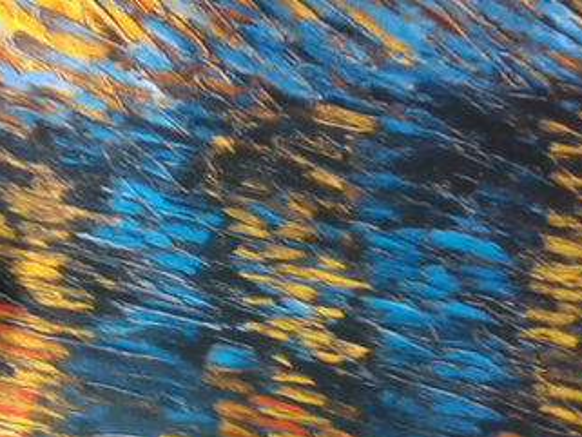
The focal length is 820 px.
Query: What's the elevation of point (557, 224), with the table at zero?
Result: 0.0 centimeters.
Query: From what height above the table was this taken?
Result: 40.5 centimeters.
